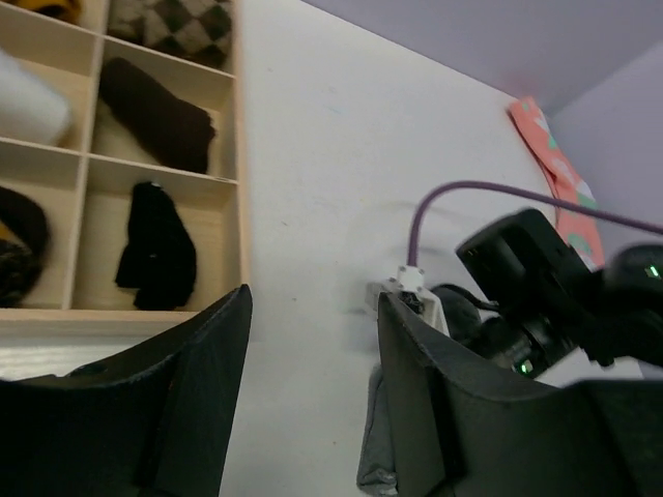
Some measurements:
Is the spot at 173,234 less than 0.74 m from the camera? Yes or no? yes
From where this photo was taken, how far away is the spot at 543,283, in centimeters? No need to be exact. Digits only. 30
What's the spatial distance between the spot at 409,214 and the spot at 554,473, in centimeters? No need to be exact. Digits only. 47
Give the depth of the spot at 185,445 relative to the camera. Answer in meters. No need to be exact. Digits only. 0.09
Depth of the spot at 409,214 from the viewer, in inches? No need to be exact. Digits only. 19
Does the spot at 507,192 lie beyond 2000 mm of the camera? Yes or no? no
